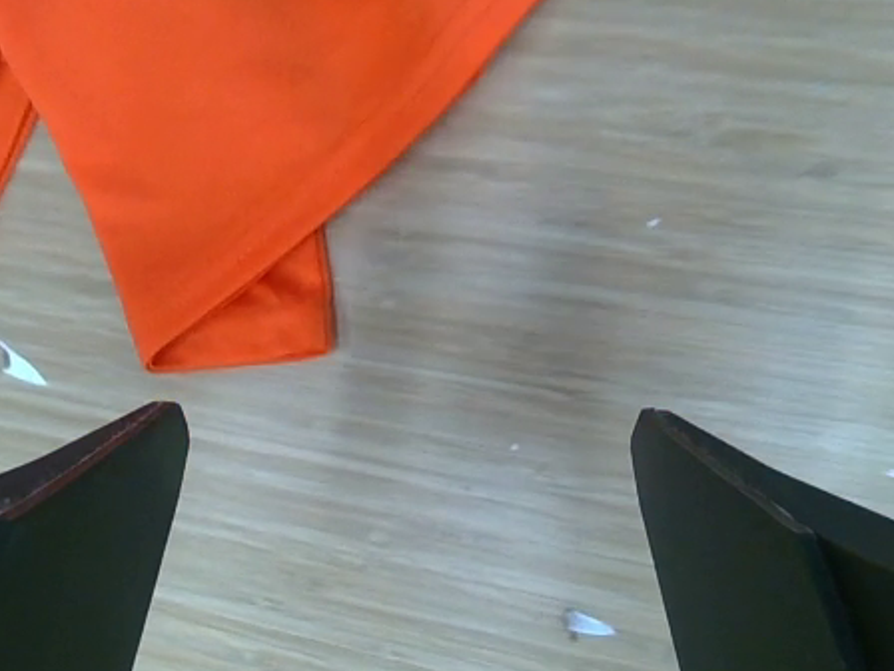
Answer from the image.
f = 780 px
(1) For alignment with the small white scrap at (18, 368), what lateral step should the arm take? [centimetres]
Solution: 14.6cm left
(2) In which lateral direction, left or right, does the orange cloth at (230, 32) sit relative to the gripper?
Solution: Left
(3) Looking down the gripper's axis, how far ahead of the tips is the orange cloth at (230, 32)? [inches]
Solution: ~6.1in
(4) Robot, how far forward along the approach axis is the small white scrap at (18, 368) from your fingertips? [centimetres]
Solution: ~9.2cm
